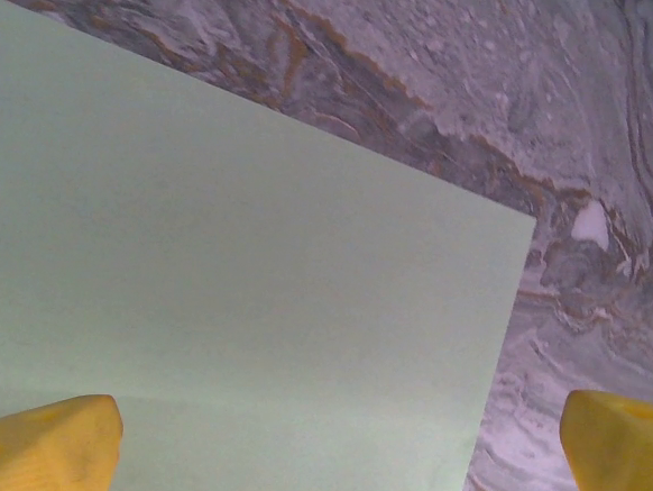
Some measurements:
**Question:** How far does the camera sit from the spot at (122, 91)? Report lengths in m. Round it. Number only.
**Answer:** 0.11

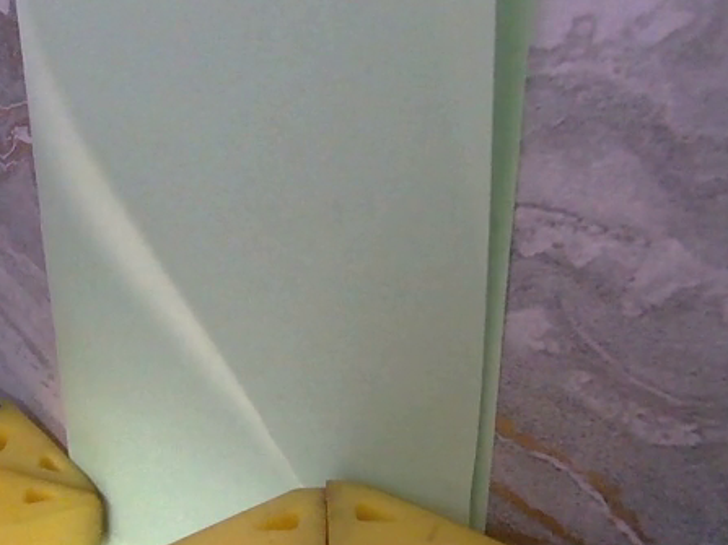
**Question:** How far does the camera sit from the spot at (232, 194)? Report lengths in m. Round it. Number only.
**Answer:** 0.10

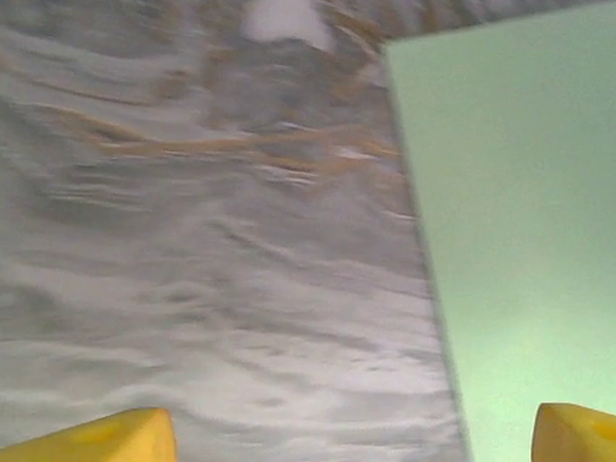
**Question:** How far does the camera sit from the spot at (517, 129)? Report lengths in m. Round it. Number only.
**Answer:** 0.17

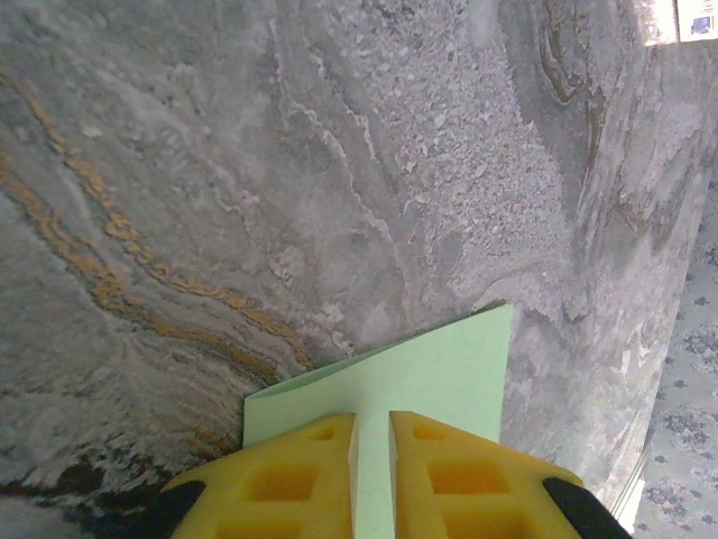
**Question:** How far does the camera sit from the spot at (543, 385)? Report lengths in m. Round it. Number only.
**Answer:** 0.19

